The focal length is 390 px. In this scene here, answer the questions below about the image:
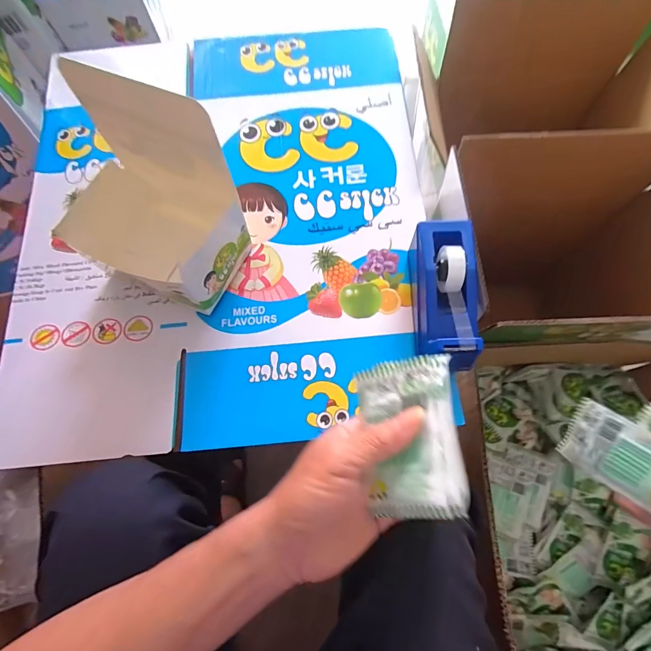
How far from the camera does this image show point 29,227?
1.752 ft

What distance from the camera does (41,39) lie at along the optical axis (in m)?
1.06

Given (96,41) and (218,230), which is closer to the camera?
(218,230)

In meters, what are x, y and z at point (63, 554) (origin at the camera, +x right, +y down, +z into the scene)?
(-0.202, 0.177, 0.304)

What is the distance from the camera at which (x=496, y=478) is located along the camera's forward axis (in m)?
0.55

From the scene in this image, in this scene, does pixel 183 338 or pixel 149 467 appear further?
pixel 183 338

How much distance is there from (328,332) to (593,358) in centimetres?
41.9

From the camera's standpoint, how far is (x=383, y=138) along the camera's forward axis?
529mm

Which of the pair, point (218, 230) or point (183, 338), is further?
point (183, 338)

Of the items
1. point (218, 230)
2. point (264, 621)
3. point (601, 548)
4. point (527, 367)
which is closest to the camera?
point (218, 230)

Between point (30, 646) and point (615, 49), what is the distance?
0.97 metres

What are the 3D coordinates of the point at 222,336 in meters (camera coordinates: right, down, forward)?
(-0.118, 0.013, 0.449)

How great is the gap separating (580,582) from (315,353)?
0.49 meters

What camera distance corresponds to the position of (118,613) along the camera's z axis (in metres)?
0.25

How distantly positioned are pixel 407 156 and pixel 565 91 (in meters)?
0.36

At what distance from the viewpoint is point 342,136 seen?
0.54 metres

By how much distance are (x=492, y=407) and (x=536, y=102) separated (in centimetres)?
53.2

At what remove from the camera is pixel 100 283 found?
0.49m

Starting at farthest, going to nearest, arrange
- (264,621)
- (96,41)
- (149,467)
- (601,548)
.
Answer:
(96,41)
(264,621)
(601,548)
(149,467)

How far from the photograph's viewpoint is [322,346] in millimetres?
442

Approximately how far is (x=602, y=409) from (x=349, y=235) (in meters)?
0.33

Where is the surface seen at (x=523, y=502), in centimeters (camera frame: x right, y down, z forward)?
(28.5, 25.5, 53.8)

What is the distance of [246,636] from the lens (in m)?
0.70
